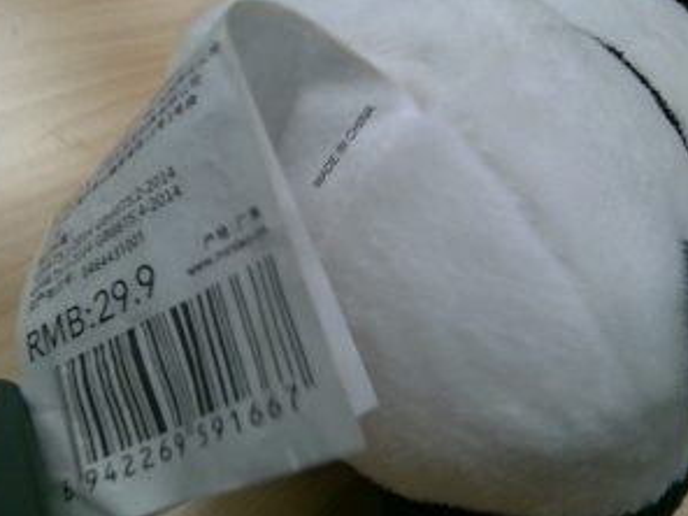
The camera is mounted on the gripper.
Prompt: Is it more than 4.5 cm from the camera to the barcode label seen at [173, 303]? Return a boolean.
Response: true

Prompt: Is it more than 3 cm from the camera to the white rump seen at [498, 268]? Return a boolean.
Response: true

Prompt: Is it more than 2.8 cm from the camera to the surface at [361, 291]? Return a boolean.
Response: true

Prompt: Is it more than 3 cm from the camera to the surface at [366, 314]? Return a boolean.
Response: true

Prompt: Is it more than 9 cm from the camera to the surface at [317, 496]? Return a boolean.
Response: true

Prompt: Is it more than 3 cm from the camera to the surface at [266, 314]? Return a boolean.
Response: true

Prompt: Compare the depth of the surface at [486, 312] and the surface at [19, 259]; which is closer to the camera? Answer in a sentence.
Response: The surface at [486, 312] is closer to the camera.

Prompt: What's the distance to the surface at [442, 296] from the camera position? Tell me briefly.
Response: Estimated at 7.4 cm.

